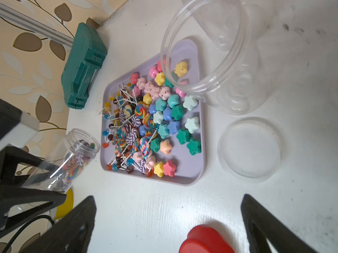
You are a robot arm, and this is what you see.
<question>How far apart sideways are the gripper tips and the tray at pixel (191, 173), and in what direction in cm?</question>
<answer>right by 3.9 centimetres</answer>
<question>what depth is the tray at pixel (191, 173) at
Use cm.</question>
<answer>~21.7 centimetres</answer>
